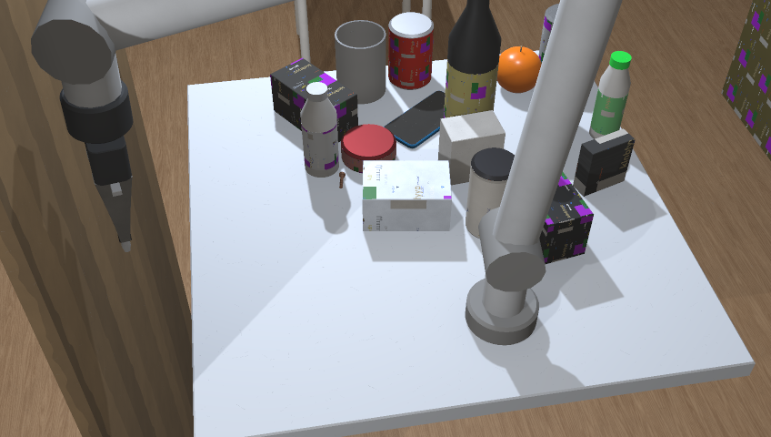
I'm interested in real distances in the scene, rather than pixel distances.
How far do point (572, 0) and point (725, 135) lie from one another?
212.3 cm

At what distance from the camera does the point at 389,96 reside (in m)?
1.465

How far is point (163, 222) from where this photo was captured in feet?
5.391

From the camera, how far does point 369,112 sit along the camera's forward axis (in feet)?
4.709

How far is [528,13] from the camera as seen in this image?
10.511 ft

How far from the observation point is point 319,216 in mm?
1265

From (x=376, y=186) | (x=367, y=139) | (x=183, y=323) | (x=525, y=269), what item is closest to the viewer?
(x=525, y=269)

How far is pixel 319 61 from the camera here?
298.6 centimetres

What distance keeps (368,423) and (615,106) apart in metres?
0.632

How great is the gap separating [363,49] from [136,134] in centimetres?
40.4

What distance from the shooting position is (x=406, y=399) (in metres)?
1.046

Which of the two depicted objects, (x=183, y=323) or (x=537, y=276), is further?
(x=183, y=323)

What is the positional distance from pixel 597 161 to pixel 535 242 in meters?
0.298

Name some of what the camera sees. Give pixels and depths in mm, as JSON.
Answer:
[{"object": "box", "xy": [467, 141], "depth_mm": 1257}, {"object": "bottle", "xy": [611, 96], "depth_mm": 1320}]

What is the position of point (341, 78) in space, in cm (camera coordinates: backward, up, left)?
(-143.3, 22.9, 7.2)

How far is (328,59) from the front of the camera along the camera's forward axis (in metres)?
2.993

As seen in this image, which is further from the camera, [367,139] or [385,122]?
[385,122]

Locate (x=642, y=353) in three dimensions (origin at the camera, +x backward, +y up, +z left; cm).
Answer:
(-109.4, -16.9, -32.2)
